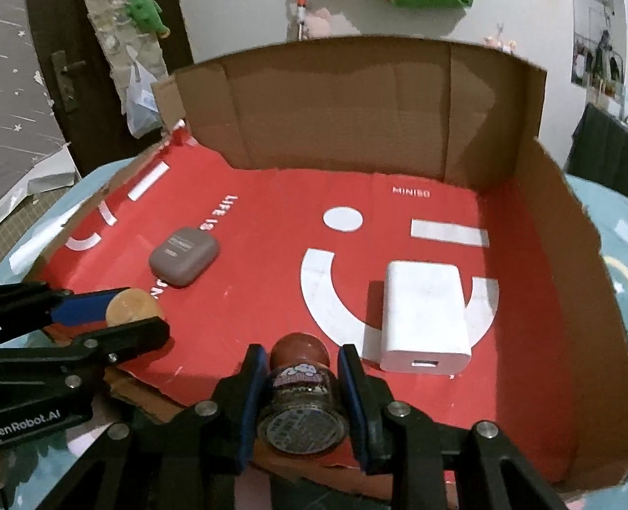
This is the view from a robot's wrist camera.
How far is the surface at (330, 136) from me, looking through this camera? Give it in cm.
27.9 centimeters.
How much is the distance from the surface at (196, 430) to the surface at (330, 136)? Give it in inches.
10.8 inches.
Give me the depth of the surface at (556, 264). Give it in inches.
5.5 inches.
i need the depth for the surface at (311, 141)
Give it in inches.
11.4 inches.
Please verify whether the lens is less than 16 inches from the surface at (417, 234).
Yes.
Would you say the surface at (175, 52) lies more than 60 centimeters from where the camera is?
Yes.
